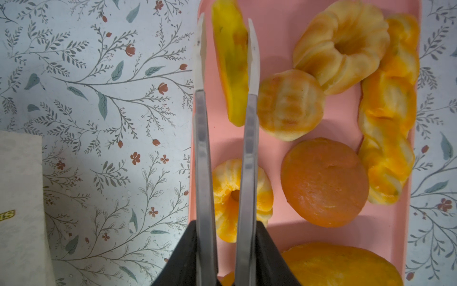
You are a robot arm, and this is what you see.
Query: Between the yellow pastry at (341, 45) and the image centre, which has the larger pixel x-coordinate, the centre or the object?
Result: the object
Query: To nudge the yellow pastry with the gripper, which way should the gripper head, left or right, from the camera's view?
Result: right
